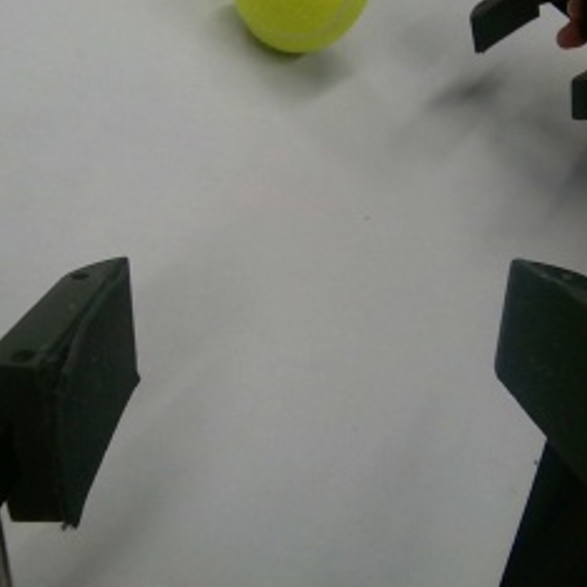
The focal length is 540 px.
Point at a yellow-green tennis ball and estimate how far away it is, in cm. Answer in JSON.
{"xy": [295, 18], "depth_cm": 24.1}
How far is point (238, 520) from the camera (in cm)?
15.9
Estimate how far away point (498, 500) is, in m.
0.197
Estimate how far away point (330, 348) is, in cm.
20.1
